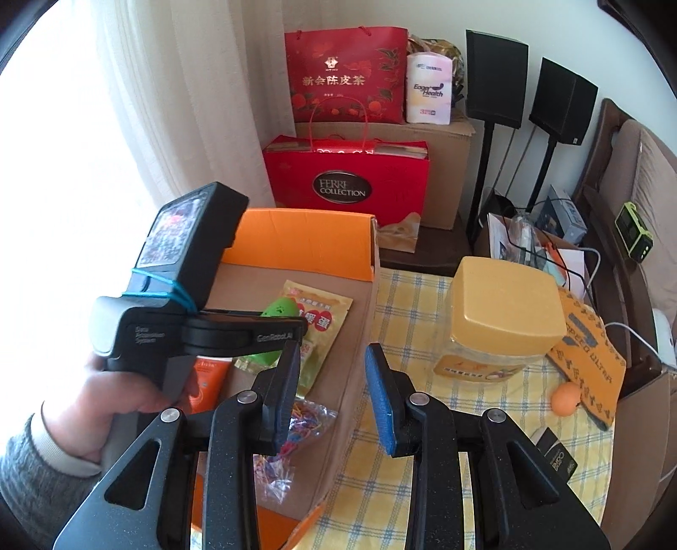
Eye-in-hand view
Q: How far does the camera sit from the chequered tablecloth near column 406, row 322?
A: Roughly 0.280 m
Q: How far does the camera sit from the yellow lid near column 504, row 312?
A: Roughly 0.140 m
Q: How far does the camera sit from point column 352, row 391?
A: Roughly 0.231 m
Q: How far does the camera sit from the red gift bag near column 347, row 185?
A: Roughly 0.480 m
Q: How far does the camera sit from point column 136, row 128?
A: Roughly 0.181 m
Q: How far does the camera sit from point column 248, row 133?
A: Roughly 0.333 m
